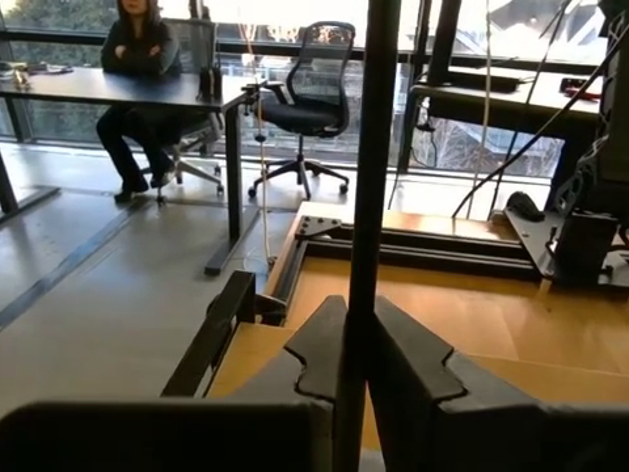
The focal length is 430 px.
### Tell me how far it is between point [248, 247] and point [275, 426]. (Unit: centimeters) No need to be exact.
224 cm

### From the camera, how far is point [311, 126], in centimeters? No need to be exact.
268 cm

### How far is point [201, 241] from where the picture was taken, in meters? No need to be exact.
2.28 m

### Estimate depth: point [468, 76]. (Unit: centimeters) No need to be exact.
100 cm

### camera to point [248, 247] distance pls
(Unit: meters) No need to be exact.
2.25 m

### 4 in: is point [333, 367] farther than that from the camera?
No

